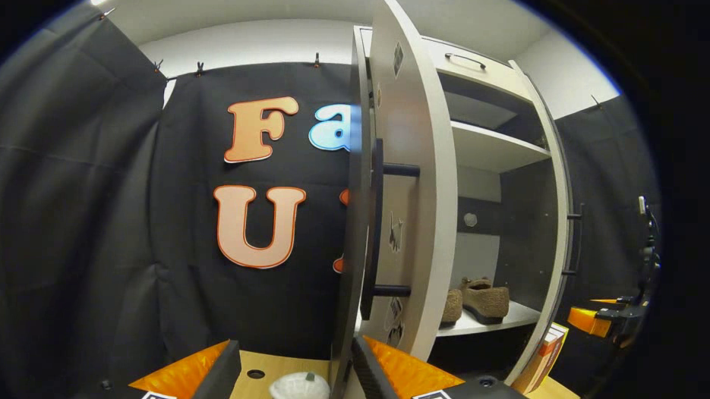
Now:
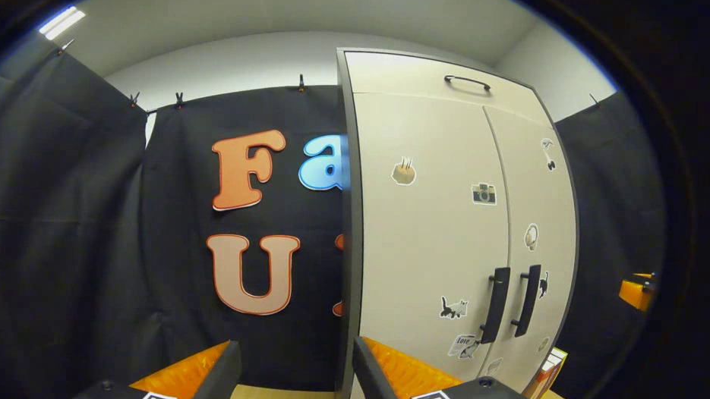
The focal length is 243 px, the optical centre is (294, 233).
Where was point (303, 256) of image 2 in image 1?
[307, 209]
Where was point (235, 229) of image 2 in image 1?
[244, 181]
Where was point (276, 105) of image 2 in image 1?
[291, 77]
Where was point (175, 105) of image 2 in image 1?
[195, 73]
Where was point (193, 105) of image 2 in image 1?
[212, 73]
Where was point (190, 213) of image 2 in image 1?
[199, 168]
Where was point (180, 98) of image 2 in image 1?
[201, 67]
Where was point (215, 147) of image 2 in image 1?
[231, 108]
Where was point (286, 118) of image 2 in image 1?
[300, 88]
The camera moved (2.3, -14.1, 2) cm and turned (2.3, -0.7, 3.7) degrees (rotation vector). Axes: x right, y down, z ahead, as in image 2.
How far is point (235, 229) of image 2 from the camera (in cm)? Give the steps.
Same point in image 1: (244, 181)
Lens distortion: too large to triangulate
Estimated depth: about 80.2 cm
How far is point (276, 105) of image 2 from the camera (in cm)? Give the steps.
Same point in image 1: (291, 77)
Lens distortion: too large to triangulate
Estimated depth: about 83.7 cm
